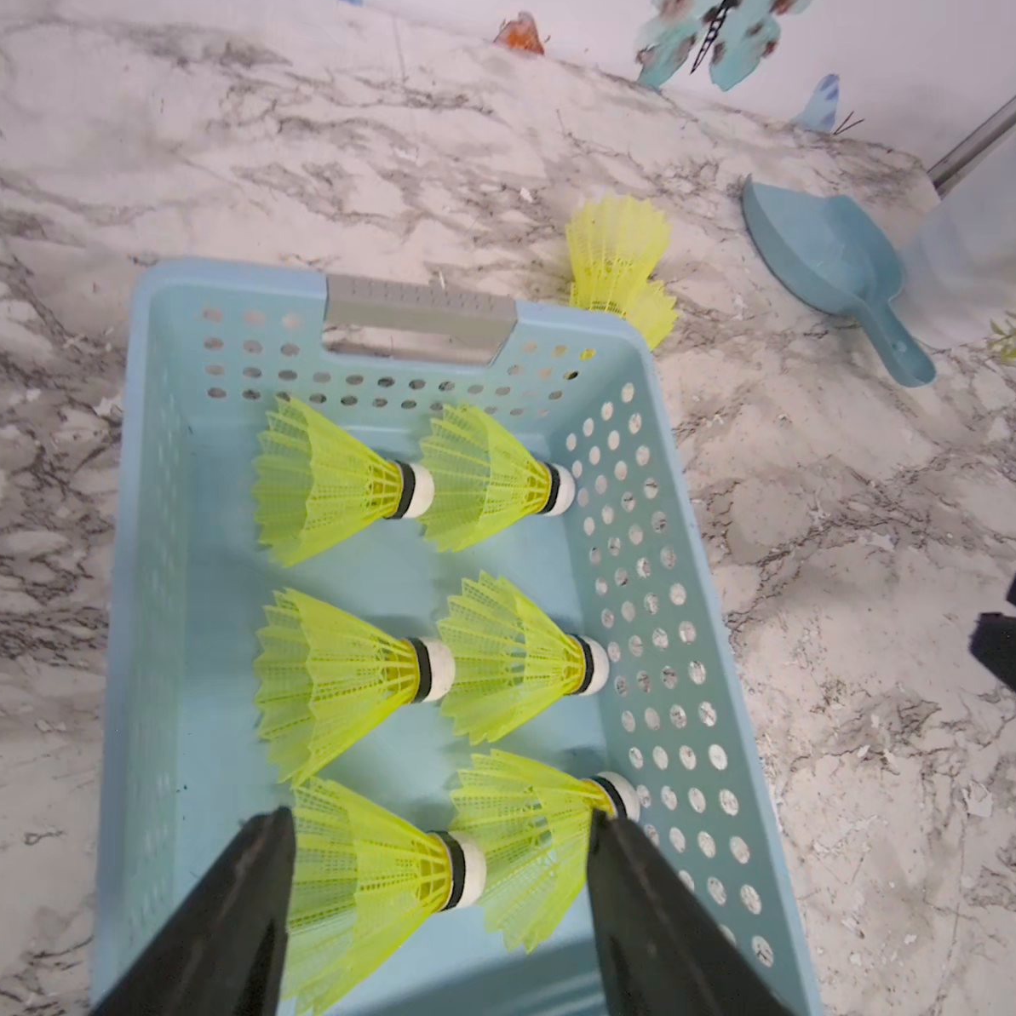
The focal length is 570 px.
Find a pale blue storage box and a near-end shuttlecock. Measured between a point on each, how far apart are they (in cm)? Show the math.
Pale blue storage box: pixel (226, 347), depth ≈ 22.5 cm
Near-end shuttlecock: pixel (522, 662), depth ≈ 22.8 cm
Difference in the image plane ≈ 16.5 cm
Depth difference = 22.8 − 22.5 = 0.3 cm
Straight-line distance = √(difference in the image plane² + depth difference²) = √(16.5² + 0.3²) = 16.5 cm
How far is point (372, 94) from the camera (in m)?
0.378
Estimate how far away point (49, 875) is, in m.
0.199
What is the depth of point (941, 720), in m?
0.354
